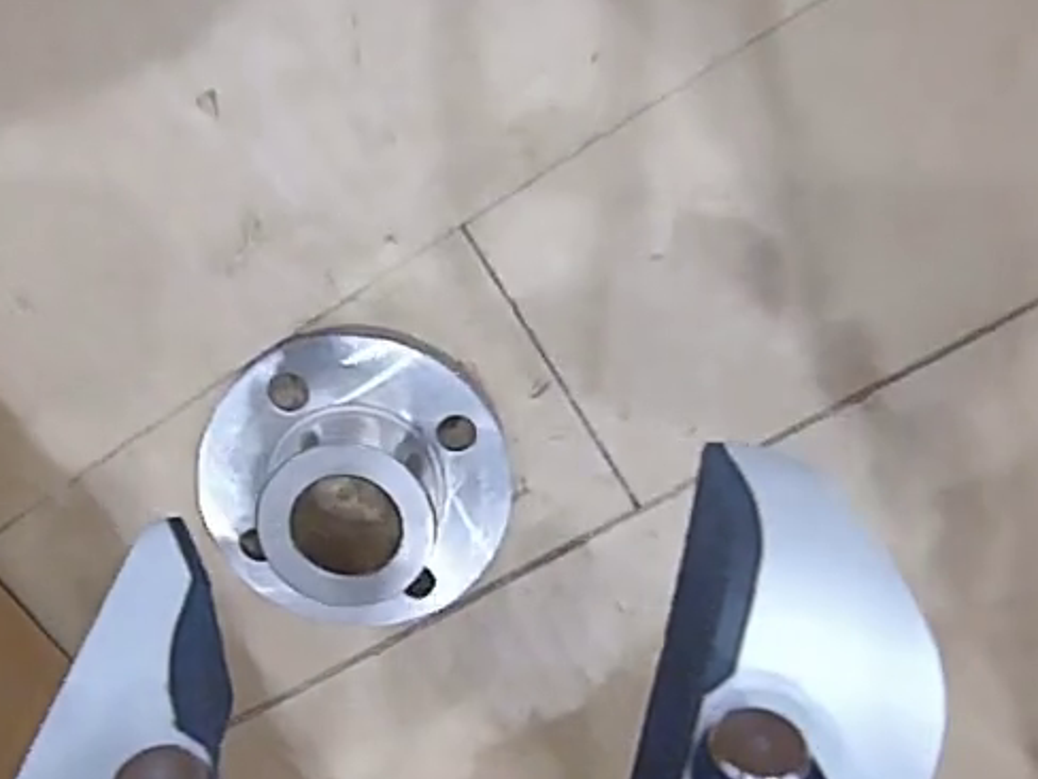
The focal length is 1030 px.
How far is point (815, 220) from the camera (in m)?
0.18
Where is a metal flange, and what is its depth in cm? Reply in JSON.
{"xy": [354, 465], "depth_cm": 17.9}
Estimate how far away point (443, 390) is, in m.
0.19
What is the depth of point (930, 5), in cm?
16.6
